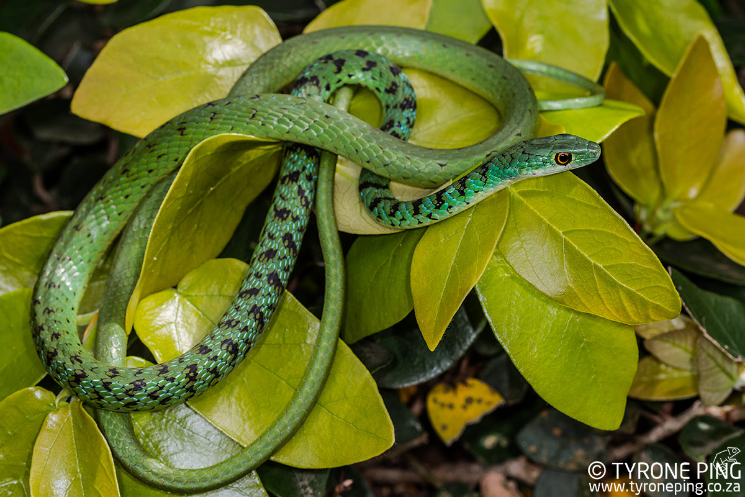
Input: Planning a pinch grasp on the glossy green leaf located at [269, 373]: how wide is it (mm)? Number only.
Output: 45
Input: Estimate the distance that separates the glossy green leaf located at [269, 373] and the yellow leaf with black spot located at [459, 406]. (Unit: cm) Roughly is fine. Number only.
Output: 10
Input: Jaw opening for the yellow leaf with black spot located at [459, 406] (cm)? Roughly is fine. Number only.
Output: 2
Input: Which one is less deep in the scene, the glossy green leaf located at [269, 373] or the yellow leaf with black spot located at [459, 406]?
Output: glossy green leaf
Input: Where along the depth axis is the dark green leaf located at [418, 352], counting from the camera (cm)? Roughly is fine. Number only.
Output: 26
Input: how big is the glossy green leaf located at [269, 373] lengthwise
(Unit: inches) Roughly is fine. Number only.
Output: 3
